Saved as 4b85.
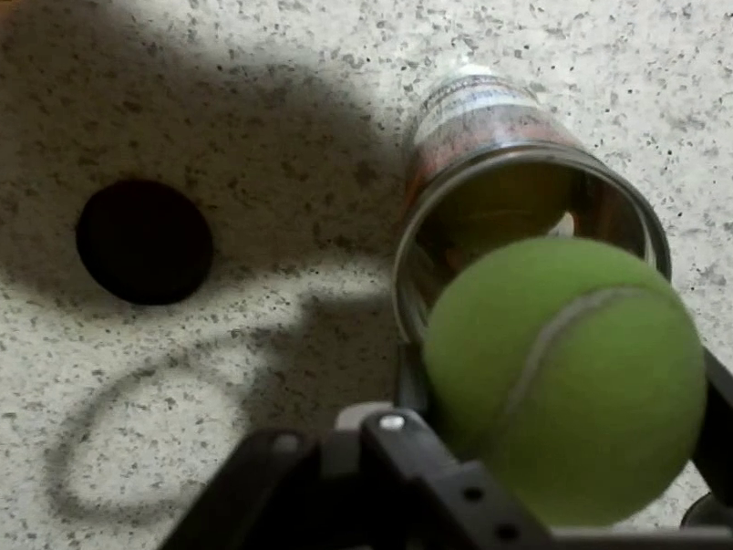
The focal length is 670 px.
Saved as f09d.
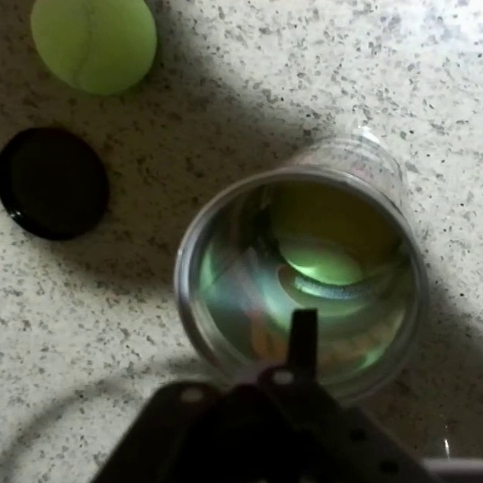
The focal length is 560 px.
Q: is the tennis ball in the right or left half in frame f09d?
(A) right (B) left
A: B
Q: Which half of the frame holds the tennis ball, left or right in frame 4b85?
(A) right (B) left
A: A
